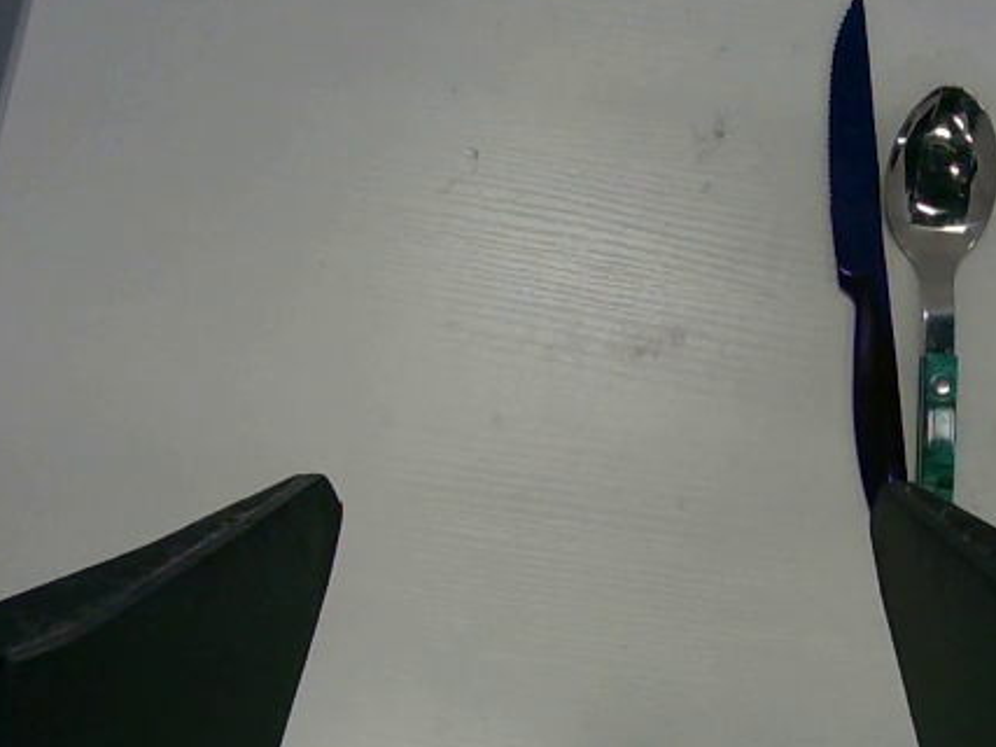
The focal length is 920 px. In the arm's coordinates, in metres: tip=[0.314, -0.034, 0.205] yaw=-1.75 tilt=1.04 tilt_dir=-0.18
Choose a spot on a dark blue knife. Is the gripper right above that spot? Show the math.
Dark blue knife: pixel (854, 218)
Where the gripper would land: (624, 520)
Offset right in the image ≈ 0.086 m
Offset up in the image ≈ 0.113 m
Image right, in the arm's axes = (cos(yaw), sin(yaw)) = (cos(-1.75), sin(-1.75)) = (-0.178, -0.984)
Image up, in the arm's axes = (-sin(yaw), cos(yaw)) = (0.984, -0.178)
Move = offset right · image right + offset up · image up = 0.086 · (-0.178, -0.984) + 0.113 · (0.984, -0.178) = (0.096, -0.105) m
Target = tip + move = (0.314, -0.034) + (0.096, -0.105) = (0.410, -0.139) m
Distance to move = √(0.096² + (-0.105)²) = 0.142 m
Lined up (within 0.02 m)? 0.142 ≥ 0.02, so no
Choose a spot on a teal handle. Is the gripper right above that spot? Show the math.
Teal handle: pixel (938, 194)
Where the gripper would land: (624, 520)
Offset right in the image ≈ 0.112 m
Offset up in the image ≈ 0.116 m
Image right, in the arm's axes = (cos(yaw), sin(yaw)) = (cos(-1.75), sin(-1.75)) = (-0.178, -0.984)
Image up, in the arm's axes = (-sin(yaw), cos(yaw)) = (0.984, -0.178)
Move = offset right · image right + offset up · image up = 0.112 · (-0.178, -0.984) + 0.116 · (0.984, -0.178) = (0.094, -0.131) m
Target = tip + move = (0.314, -0.034) + (0.094, -0.131) = (0.408, -0.165) m
Distance to move = √(0.094² + (-0.131)²) = 0.161 m
Lined up (within 0.02 m)? 0.161 ≥ 0.02, so no
